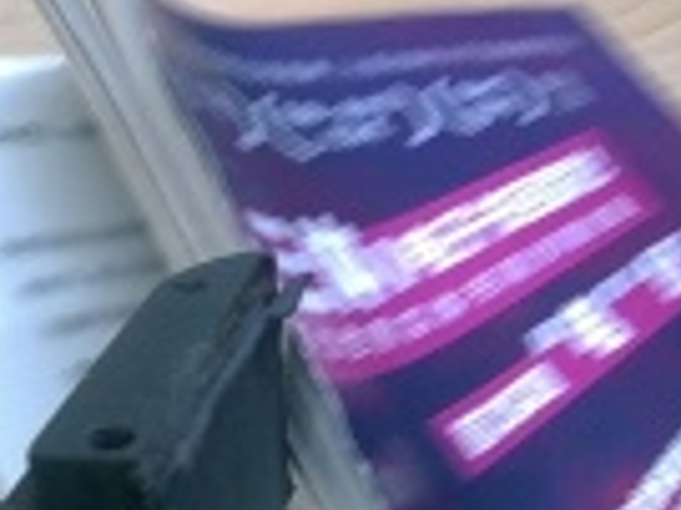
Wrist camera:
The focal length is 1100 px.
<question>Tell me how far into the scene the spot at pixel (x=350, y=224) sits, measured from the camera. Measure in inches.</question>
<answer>around 7.0in</answer>
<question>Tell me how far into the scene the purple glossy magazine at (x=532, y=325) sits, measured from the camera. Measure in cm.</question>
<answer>around 18.1cm</answer>
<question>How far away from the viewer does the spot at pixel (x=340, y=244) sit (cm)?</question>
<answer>around 17.4cm</answer>
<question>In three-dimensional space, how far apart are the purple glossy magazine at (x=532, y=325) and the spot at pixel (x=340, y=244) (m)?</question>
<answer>around 0.035m</answer>
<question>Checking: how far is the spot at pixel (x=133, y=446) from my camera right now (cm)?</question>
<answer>around 7.0cm</answer>
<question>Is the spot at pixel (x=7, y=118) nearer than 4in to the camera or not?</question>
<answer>no</answer>
